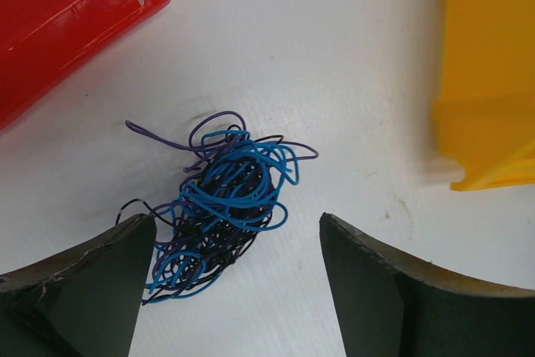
Q1. Euclidean distance, fingertips → the yellow bin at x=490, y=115? Tell me briefly.
A1. Looks like 6.6 inches.

